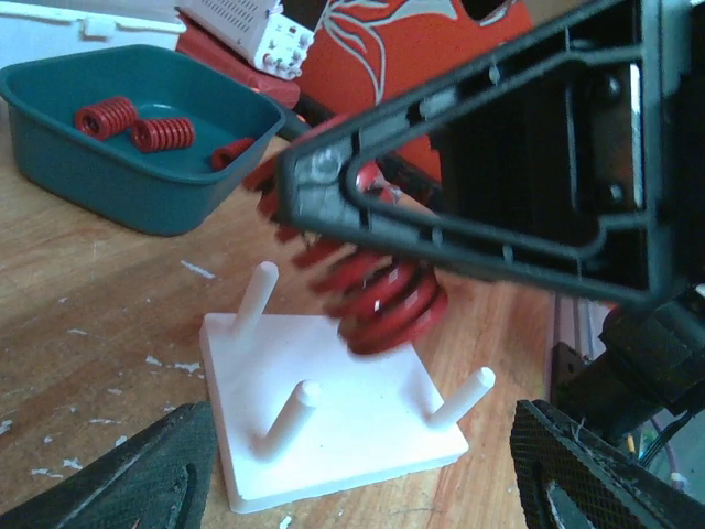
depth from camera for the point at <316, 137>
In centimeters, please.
8.4 cm.

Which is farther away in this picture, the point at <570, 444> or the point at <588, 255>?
The point at <588, 255>.

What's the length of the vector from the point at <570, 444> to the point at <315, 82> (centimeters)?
74.6 cm.

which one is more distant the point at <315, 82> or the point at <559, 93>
The point at <315, 82>.

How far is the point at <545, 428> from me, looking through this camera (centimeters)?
7.5 cm.

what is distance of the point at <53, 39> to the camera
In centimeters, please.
39.2 cm.

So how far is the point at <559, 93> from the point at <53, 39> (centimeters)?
47.7 cm.

